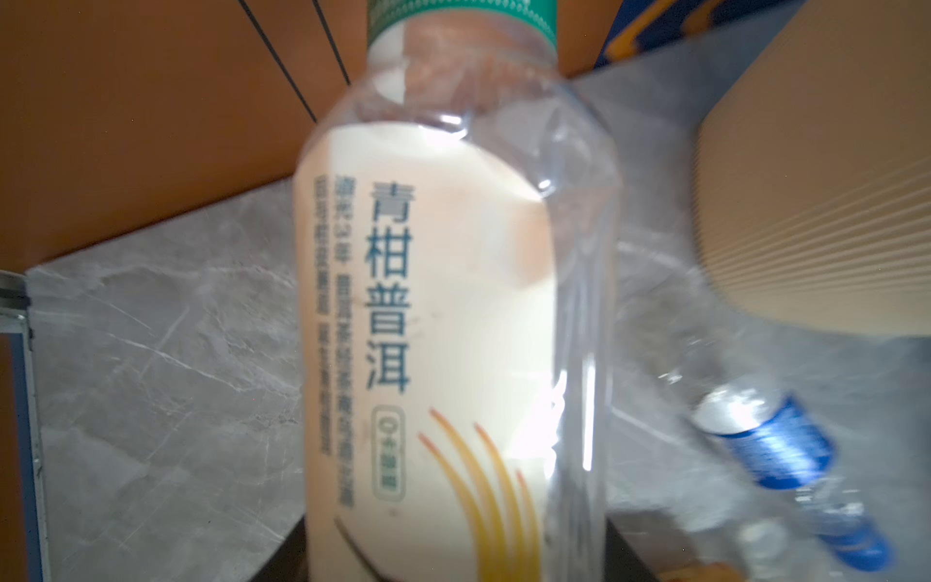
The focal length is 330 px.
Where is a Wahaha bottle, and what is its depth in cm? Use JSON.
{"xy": [742, 409], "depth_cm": 25.6}
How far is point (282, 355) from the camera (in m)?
0.274
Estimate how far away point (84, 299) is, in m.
0.288
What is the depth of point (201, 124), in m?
0.239
